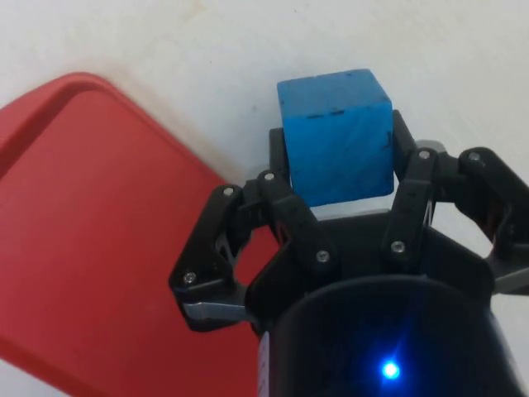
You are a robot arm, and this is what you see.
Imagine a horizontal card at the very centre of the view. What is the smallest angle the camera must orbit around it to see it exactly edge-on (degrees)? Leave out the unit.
61
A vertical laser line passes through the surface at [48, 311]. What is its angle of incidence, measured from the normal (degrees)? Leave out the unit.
1
